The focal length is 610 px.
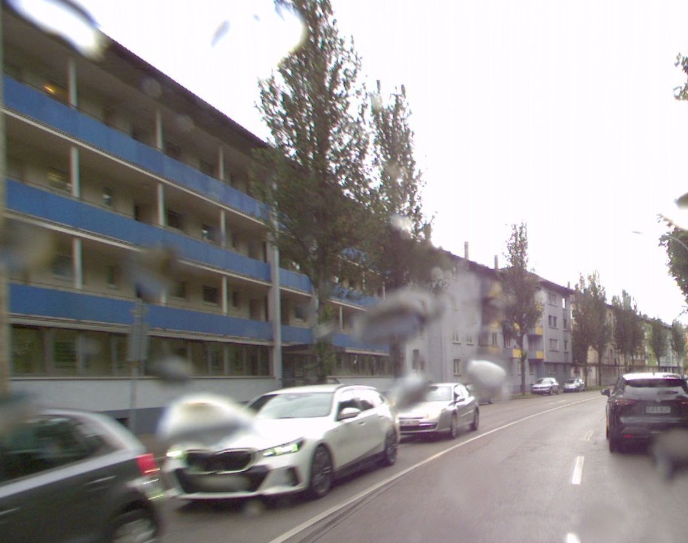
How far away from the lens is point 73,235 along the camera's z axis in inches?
822

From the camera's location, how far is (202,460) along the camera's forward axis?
796cm

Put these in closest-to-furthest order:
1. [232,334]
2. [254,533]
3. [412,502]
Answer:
[254,533], [412,502], [232,334]

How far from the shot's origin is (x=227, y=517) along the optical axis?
25.1ft

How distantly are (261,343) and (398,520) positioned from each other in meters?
22.4

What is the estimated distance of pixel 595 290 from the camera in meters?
72.5

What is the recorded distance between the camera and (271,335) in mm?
29483

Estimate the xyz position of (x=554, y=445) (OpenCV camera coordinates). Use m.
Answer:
(4.67, 3.80, 12.87)

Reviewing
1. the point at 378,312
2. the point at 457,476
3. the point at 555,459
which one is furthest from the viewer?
the point at 378,312

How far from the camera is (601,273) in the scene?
241ft

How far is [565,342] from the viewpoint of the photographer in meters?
72.5

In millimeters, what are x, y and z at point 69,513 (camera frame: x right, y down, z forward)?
(-1770, 1638, 4615)

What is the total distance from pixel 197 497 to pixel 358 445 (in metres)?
2.57

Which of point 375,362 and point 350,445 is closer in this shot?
point 350,445

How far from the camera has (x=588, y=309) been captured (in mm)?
67208

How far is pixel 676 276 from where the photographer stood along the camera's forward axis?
187 feet

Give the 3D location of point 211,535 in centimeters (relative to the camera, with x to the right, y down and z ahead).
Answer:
(-150, 308, 756)

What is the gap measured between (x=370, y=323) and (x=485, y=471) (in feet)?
111

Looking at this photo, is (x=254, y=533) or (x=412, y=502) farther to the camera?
(x=412, y=502)

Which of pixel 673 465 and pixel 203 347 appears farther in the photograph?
pixel 203 347

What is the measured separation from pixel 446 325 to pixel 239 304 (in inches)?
945

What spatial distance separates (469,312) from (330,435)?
46748mm

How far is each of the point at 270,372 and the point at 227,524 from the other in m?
26.5
